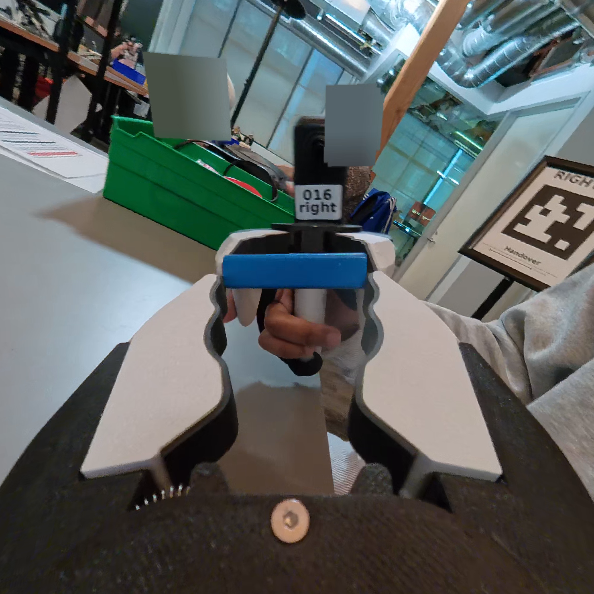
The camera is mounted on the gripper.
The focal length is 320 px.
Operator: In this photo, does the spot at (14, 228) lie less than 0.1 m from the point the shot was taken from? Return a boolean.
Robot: false
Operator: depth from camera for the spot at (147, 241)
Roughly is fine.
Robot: Roughly 0.39 m from the viewpoint.
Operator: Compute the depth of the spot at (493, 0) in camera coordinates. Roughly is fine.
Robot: Looks like 2.30 m.
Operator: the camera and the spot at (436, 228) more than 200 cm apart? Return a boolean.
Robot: true
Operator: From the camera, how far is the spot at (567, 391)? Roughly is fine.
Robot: Roughly 0.24 m.
